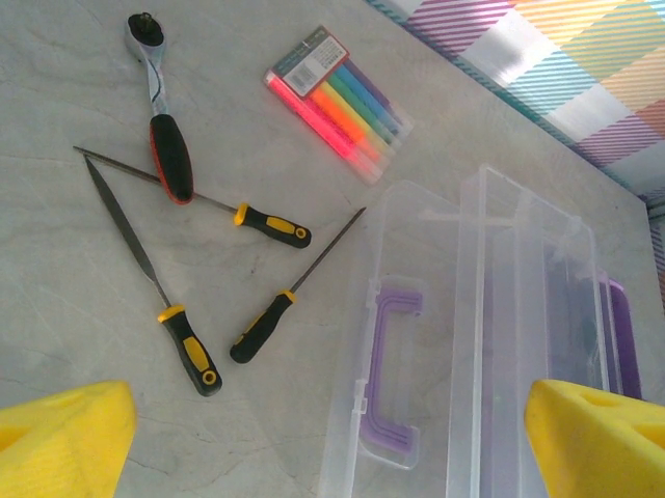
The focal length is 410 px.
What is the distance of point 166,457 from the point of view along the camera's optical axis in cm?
24.0

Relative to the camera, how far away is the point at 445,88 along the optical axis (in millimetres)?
491

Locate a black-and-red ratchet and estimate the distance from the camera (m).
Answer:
[166,130], 0.278 m

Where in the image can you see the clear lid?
[488,311]

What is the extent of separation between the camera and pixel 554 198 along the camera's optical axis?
55.2cm

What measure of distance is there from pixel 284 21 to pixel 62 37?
0.193 m

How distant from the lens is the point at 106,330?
0.243m

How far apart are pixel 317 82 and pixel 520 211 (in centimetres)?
20.4

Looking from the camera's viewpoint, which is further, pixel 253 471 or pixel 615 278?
pixel 615 278

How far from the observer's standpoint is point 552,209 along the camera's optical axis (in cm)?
29.7

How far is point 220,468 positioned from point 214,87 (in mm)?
279

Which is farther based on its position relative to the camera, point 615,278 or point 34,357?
point 615,278

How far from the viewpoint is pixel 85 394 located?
0.267ft

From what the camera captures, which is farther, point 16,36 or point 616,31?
point 616,31

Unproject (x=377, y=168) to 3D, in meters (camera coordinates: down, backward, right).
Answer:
(-0.076, -0.377, 0.047)

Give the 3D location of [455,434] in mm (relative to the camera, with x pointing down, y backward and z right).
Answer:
(97, -214, 68)

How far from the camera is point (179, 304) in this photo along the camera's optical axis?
268mm

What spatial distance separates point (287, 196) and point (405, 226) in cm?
12.5

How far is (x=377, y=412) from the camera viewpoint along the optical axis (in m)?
0.322

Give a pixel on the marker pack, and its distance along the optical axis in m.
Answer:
(338, 104), 0.372 m
